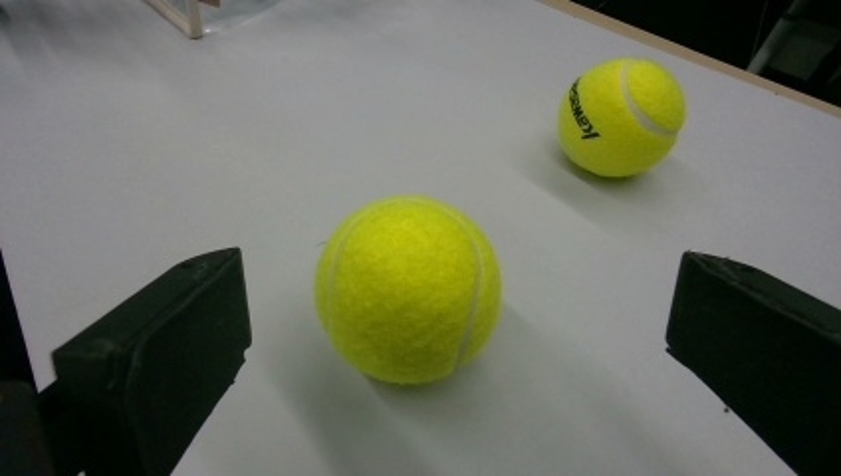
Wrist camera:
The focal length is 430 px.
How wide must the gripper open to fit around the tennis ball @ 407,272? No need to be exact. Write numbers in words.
Sixty-one millimetres.
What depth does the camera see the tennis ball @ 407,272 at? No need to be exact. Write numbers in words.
One hundred twenty-seven millimetres.
